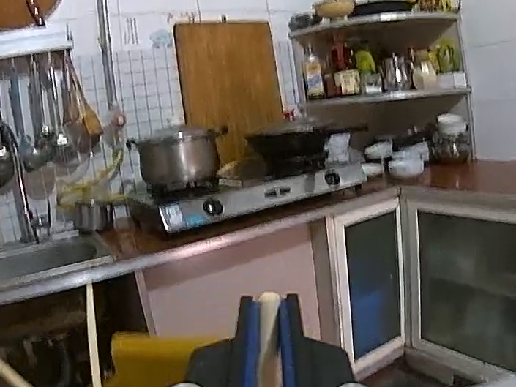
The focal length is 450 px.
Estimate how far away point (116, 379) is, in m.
0.277
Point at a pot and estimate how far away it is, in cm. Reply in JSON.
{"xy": [176, 156], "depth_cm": 126.8}
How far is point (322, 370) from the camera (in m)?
0.090
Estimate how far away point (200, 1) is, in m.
1.668
